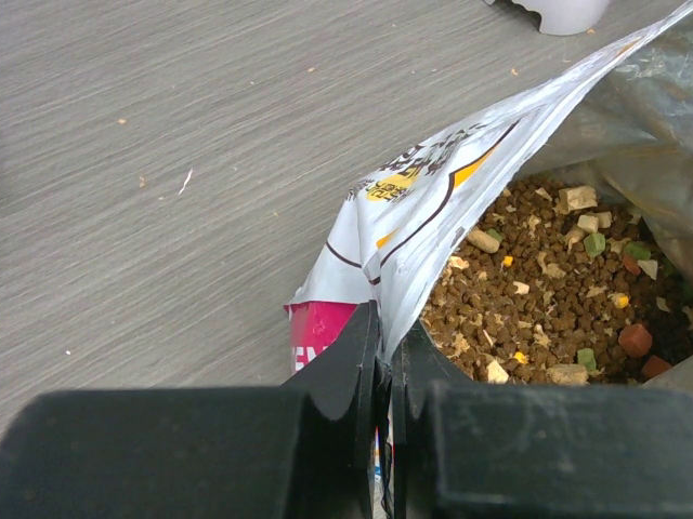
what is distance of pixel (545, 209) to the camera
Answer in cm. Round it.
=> 34 centimeters
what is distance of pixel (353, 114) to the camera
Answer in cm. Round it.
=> 44 centimeters
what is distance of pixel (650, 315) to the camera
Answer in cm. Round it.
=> 30 centimeters
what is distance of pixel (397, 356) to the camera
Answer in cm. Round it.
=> 10 centimeters
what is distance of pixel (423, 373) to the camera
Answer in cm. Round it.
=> 9 centimeters
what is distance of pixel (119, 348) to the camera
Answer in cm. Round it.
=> 37 centimeters
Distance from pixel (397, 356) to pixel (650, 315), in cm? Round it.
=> 28 centimeters
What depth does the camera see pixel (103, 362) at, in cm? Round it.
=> 37 centimeters
